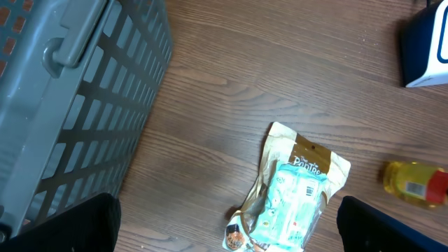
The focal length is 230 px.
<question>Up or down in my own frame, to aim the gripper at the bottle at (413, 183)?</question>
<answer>down</answer>
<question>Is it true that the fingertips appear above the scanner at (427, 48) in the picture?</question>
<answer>no</answer>
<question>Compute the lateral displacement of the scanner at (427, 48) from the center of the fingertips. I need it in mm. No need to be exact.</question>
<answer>307 to the right</answer>
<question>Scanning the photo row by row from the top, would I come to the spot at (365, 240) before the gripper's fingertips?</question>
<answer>no</answer>
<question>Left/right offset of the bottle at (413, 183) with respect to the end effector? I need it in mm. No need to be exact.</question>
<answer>274 to the right</answer>
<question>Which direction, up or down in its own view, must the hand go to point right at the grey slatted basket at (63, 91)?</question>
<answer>up</answer>
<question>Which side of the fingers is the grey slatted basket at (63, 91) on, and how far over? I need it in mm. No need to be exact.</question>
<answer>99 to the left</answer>
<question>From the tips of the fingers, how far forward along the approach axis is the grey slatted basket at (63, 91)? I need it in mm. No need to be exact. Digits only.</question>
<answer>63</answer>
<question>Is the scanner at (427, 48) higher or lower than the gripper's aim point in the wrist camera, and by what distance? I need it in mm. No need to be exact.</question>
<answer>28 up</answer>
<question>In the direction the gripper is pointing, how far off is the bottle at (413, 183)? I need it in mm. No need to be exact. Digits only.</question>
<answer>187</answer>
